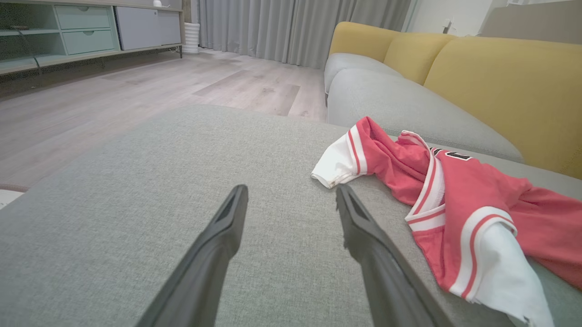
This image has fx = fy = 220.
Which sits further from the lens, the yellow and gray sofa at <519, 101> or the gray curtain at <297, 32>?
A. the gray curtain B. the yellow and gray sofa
A
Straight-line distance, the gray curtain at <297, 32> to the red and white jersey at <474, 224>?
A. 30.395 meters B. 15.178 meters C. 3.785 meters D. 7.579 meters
C
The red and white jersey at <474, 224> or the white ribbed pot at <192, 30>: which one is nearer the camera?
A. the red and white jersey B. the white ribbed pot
A
